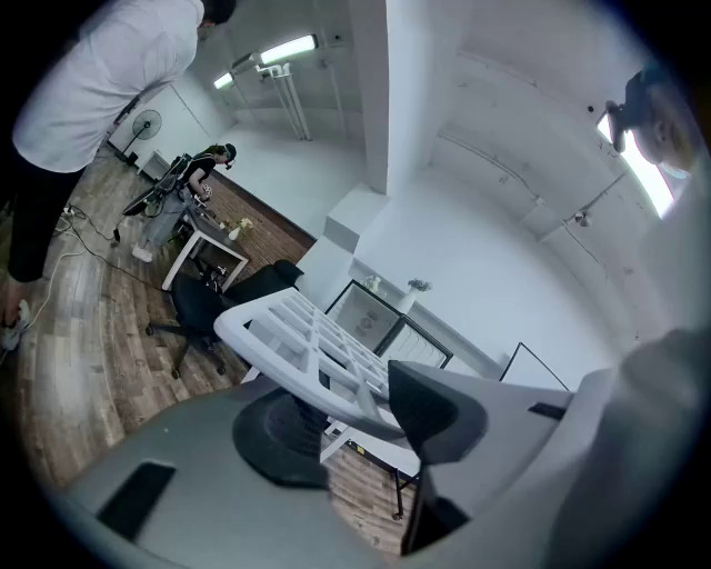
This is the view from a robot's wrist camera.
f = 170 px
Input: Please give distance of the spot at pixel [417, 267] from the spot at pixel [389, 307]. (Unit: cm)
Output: 66.8
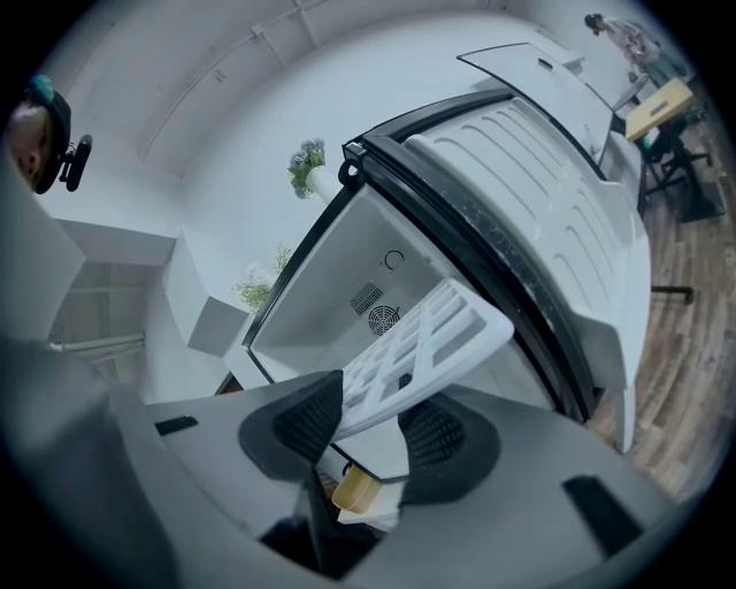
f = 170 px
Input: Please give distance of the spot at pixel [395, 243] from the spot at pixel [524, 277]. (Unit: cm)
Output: 29.0
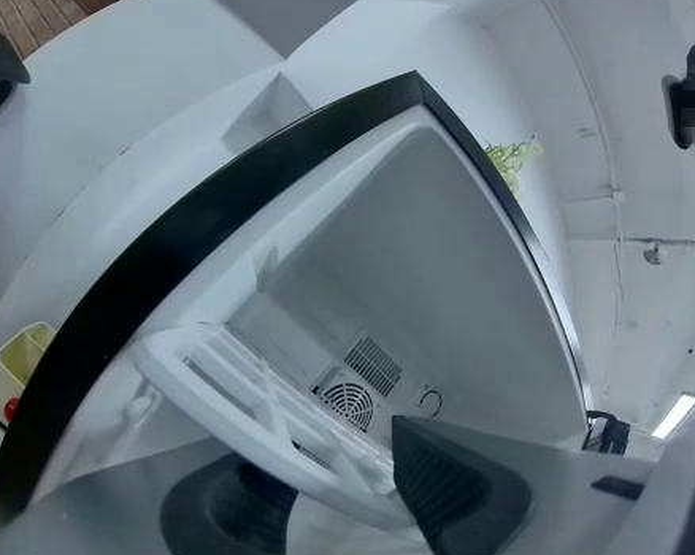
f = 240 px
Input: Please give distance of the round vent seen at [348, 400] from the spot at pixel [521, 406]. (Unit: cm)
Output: 20.9
